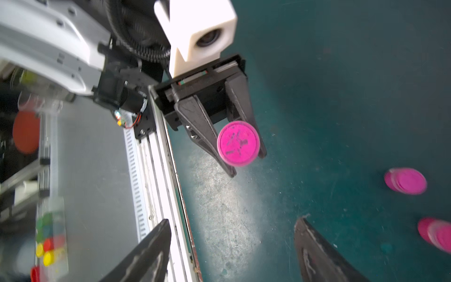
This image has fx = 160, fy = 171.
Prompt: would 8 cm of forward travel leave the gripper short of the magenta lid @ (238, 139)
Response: No.

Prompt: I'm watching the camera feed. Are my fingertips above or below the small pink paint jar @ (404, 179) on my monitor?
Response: The fingertips appear below the small pink paint jar @ (404, 179) in the camera image.

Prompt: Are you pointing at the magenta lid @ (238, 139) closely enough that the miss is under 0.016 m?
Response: No.

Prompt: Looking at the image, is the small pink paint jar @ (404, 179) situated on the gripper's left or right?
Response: right

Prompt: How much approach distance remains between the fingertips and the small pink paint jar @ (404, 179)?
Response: About 12.1 cm along the axis.

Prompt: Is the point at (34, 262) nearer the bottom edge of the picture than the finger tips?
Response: Yes.

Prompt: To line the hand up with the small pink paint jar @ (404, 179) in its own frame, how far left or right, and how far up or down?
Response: You'd move 25.5 cm right and 6.8 cm down.

